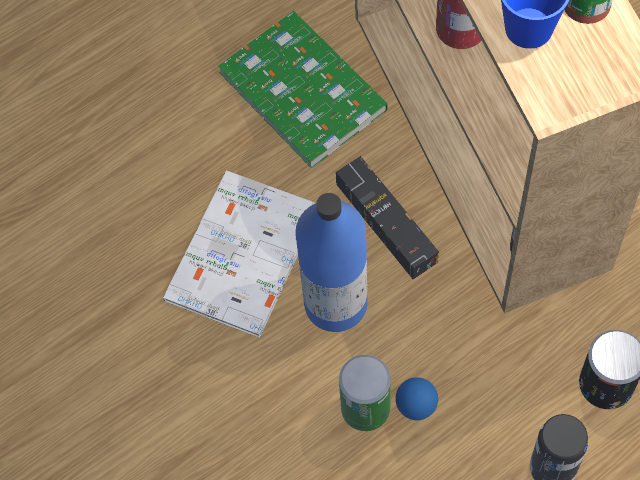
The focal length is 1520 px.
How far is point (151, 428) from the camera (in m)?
2.034
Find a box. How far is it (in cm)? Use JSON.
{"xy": [387, 217], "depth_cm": 210.7}
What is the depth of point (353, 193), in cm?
212.4
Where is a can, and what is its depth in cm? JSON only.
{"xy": [365, 392], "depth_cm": 191.6}
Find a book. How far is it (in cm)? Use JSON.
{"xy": [239, 254], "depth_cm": 212.2}
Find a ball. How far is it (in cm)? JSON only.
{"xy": [416, 398], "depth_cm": 198.0}
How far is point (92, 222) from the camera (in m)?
2.166
